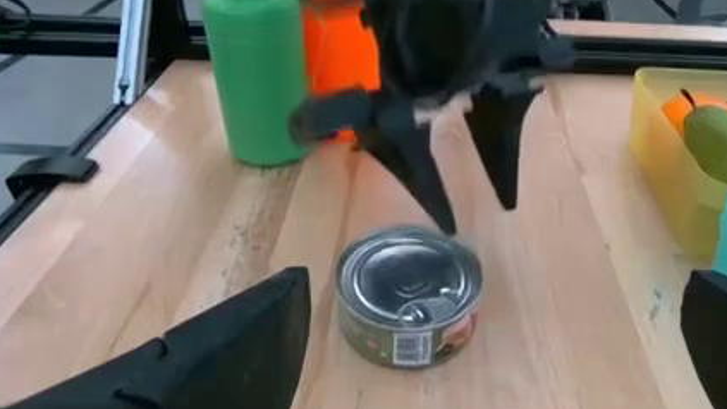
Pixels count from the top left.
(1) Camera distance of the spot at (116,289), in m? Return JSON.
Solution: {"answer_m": 0.372}
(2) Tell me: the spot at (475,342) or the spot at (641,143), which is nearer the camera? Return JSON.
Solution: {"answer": "spot at (475,342)"}
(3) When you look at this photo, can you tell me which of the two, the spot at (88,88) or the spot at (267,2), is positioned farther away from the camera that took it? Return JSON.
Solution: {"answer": "spot at (88,88)"}
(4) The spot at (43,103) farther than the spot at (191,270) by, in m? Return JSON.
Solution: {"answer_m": 1.990}
